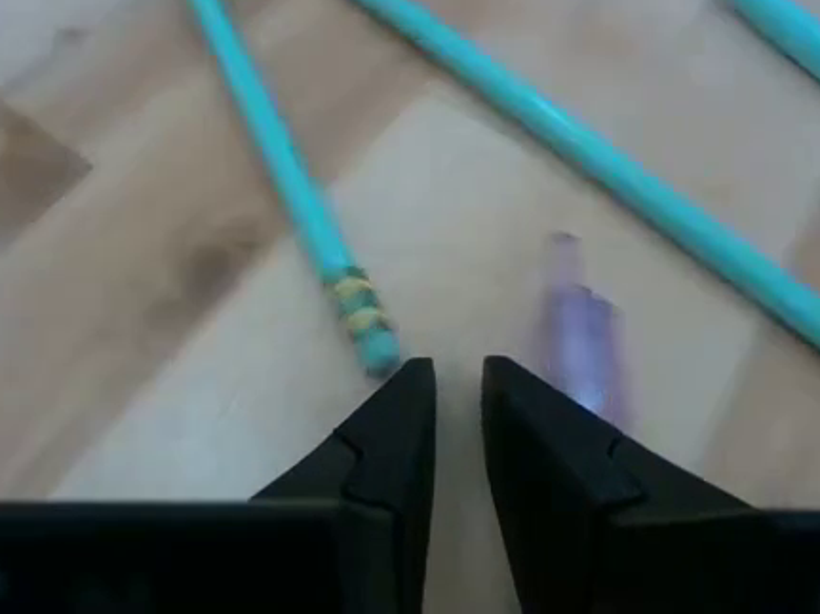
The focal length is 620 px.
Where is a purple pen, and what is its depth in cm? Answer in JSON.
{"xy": [583, 369], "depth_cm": 11.0}
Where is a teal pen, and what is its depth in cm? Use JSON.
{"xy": [358, 307], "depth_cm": 11.3}
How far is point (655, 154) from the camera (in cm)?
13.5
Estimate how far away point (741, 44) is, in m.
0.149
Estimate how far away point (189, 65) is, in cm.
14.2
